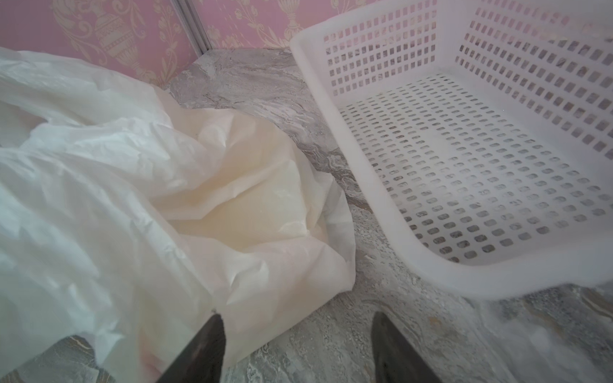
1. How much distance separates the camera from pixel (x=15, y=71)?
Pixel (x=15, y=71) sits about 13.1 centimetres away.
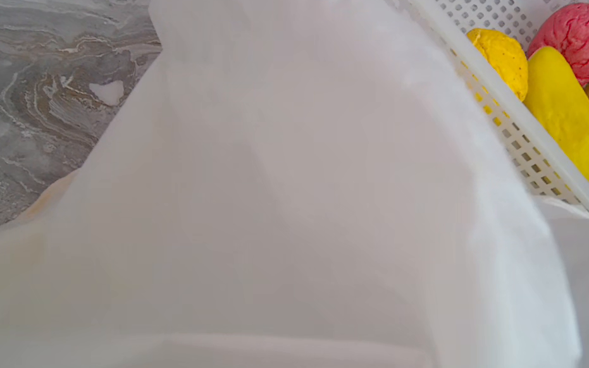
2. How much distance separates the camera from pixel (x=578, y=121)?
Pixel (x=578, y=121) sits about 33.3 centimetres away.
